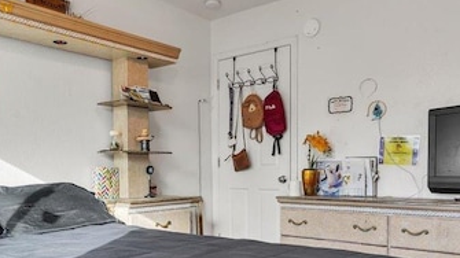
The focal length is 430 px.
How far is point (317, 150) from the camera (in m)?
3.824
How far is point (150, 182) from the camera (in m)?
3.754
